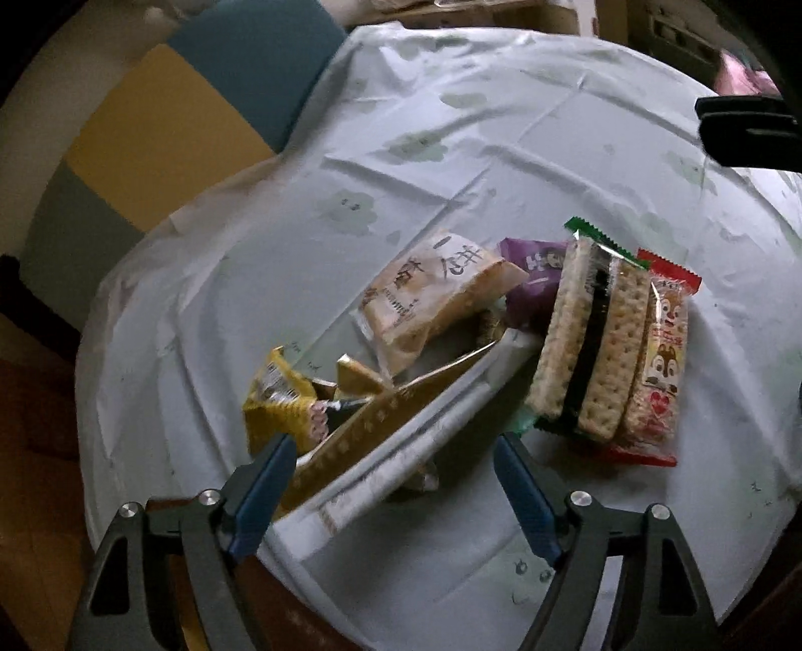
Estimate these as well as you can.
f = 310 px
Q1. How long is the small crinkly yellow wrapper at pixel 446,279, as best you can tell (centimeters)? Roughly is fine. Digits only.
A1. 8

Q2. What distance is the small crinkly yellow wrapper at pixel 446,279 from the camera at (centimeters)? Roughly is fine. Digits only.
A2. 16

